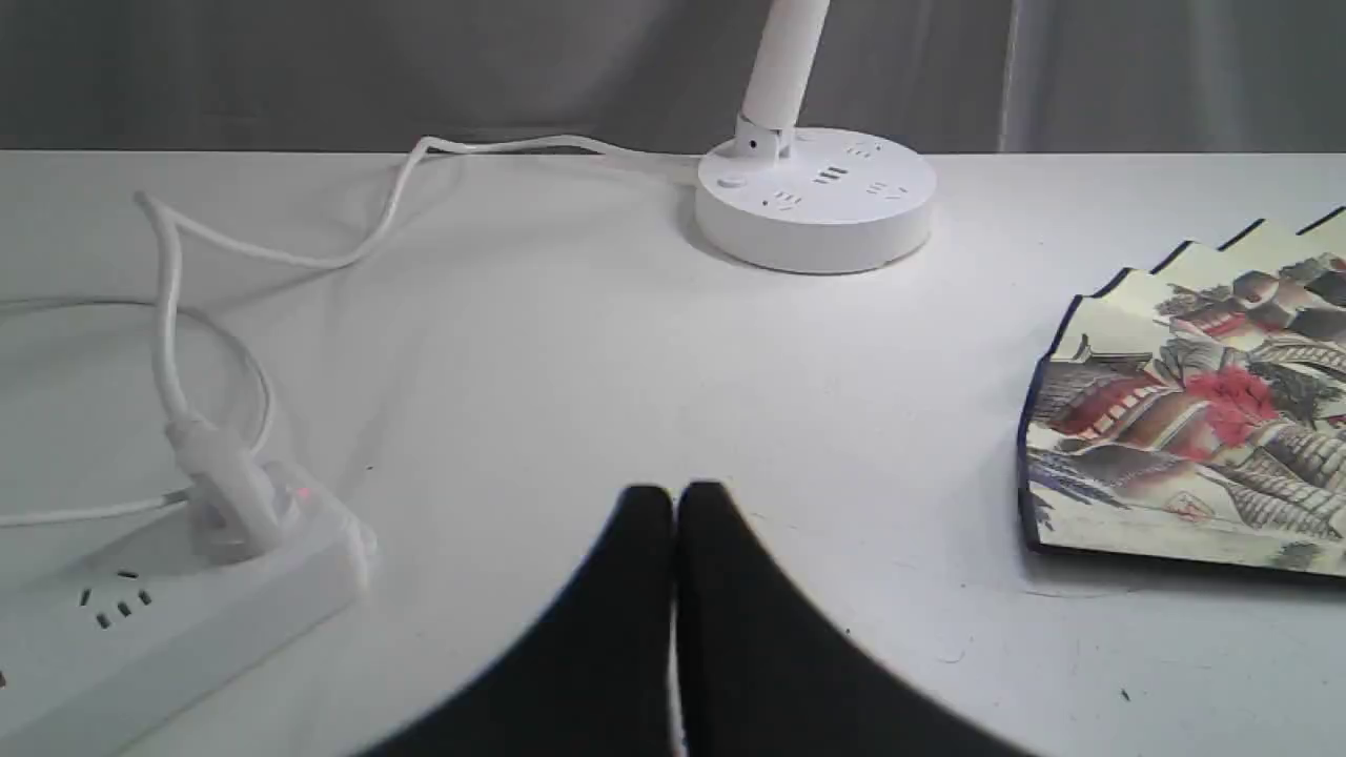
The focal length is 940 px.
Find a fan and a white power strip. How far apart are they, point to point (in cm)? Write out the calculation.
Fan: at (1184, 418), depth ≈ 41.5 cm
White power strip: at (147, 623), depth ≈ 29.7 cm
Offset across the image ≈ 39.1 cm
Depth offset = 41.5 − 29.7 = 11.8 cm
Distance = √(offset across the image² + depth offset²) = √(39.1² + 11.8²) = 40.8 cm
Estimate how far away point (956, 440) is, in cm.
41.7
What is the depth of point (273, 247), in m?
0.580
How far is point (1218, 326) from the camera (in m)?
0.474
